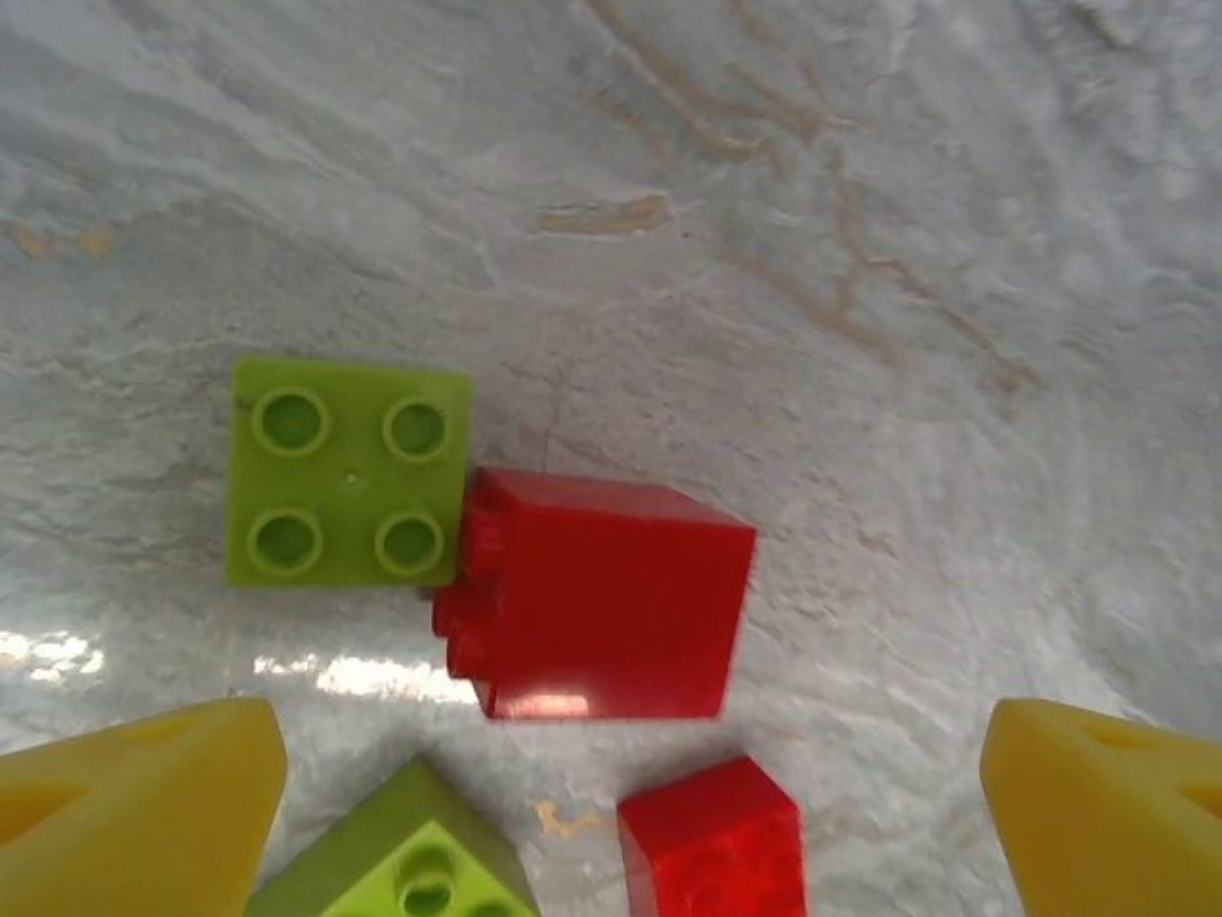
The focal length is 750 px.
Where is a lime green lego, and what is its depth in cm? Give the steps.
Location: (346, 453)
Edge pixels: (229, 470), (464, 480)
Size in pixels = √((464 - 229)² + (480 - 470)²) = 235 px
Actual size ≈ 3.1 cm
Distance from the camera = focal length × actual size / size in pixels = 750 × 3.1 / 235 = 9.9 cm
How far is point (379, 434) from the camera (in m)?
0.105
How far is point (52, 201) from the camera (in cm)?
10.2
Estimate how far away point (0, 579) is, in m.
0.107
